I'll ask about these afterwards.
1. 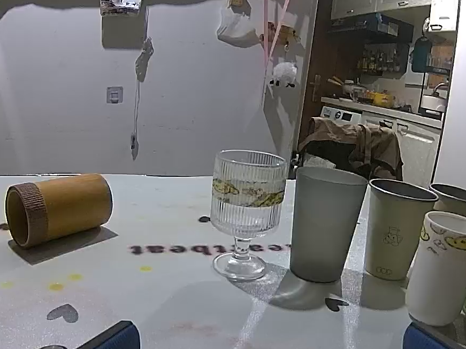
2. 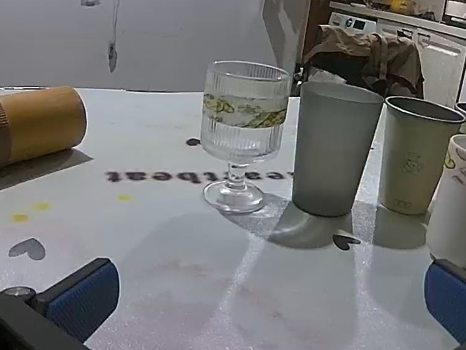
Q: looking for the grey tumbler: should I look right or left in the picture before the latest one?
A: right
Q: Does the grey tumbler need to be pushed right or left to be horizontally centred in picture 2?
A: left
